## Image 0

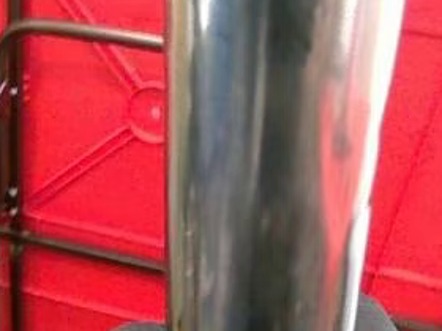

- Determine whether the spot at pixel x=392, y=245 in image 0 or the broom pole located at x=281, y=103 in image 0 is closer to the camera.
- The broom pole located at x=281, y=103 in image 0
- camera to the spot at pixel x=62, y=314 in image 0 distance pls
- Roughly 90.3 centimetres
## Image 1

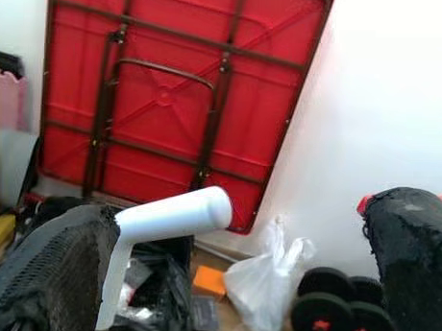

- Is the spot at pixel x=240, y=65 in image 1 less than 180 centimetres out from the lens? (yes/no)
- Yes
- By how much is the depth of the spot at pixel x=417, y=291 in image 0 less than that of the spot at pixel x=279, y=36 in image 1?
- 41.1 centimetres
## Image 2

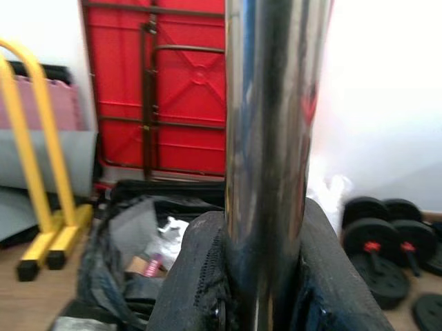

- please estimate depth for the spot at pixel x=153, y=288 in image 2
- Roughly 69.3 centimetres
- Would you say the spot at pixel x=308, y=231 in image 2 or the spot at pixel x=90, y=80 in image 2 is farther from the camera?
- The spot at pixel x=90, y=80 in image 2
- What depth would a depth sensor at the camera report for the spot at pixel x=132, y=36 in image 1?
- Roughly 125.6 centimetres
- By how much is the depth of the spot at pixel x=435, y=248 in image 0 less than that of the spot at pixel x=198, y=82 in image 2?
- 30.0 centimetres
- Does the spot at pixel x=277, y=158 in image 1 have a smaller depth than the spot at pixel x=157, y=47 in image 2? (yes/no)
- No
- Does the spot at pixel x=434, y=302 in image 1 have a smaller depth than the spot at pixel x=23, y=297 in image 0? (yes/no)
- Yes
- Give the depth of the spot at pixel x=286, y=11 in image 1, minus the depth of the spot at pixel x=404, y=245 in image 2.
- 15.8 centimetres
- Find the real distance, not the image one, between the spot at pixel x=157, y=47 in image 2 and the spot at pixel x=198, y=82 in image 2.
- Roughly 19.0 centimetres
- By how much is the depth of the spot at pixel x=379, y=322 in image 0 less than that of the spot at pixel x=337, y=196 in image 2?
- 99.3 centimetres
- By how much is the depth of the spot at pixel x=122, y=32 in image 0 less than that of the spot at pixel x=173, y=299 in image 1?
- 33.1 centimetres
